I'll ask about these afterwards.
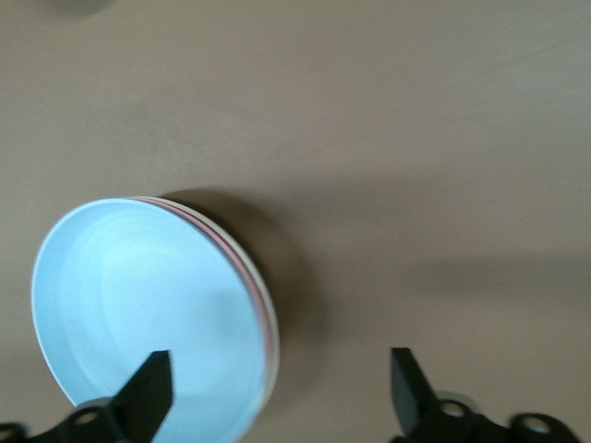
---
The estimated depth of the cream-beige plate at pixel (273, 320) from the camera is 0.263 m.
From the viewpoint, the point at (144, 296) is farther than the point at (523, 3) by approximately 0.103 m.
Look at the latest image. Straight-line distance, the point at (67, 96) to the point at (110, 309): 0.174 m.
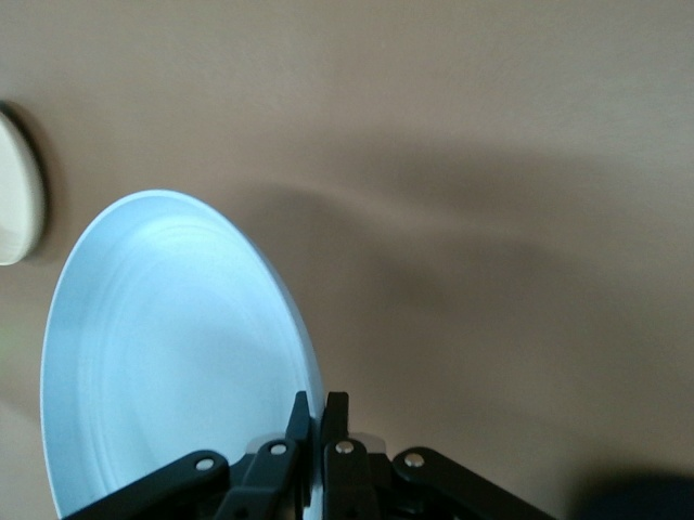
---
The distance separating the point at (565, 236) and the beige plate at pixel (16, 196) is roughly 0.559 m.
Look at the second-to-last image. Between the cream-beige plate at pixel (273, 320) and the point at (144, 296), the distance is 0.111 m.
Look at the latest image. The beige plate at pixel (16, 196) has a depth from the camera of 0.474 m.
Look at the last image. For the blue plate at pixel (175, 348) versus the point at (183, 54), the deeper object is the point at (183, 54).
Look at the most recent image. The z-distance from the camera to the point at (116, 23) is 0.369 m.
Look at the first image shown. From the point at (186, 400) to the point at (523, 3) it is 0.346 m.
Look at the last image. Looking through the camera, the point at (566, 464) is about 0.275 m away.
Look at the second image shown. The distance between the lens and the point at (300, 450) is 0.122 m.
